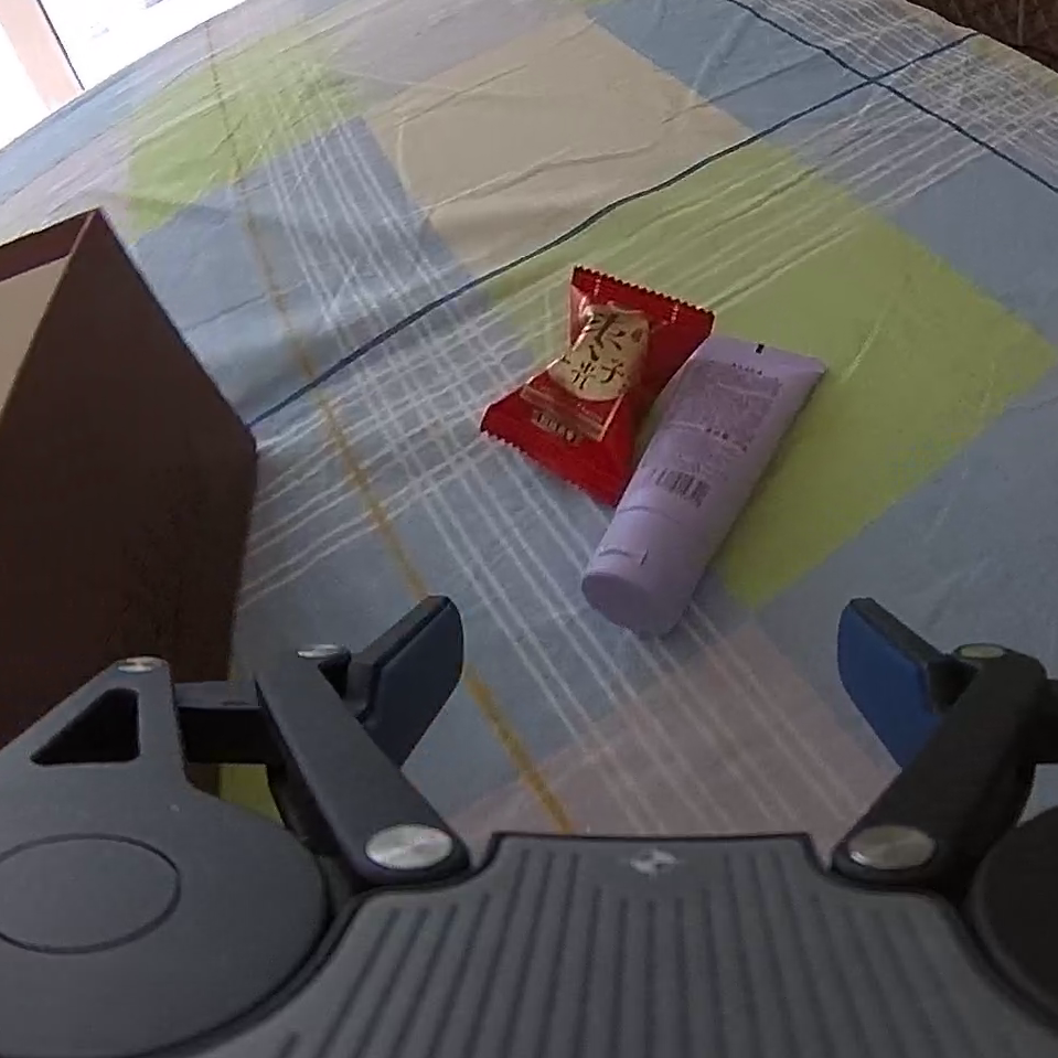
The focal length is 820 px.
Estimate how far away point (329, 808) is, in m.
0.06
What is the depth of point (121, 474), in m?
0.20
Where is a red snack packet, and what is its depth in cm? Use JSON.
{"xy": [573, 418], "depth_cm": 25.6}
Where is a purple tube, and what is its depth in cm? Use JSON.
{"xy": [733, 398], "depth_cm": 25.9}
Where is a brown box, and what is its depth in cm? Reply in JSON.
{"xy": [40, 517], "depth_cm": 15.7}
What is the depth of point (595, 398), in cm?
25.5
